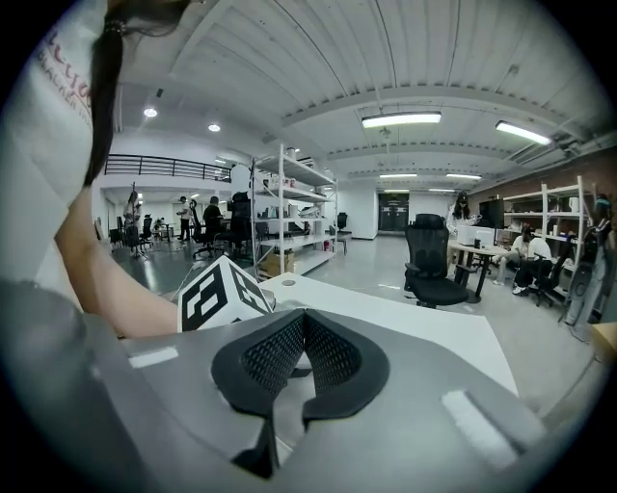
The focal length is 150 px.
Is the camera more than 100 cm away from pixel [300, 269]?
Yep.
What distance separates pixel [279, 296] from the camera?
0.432 m.
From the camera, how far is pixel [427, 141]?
2.099 m.
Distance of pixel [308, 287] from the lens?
0.491 m.
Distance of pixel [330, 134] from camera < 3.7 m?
Yep.
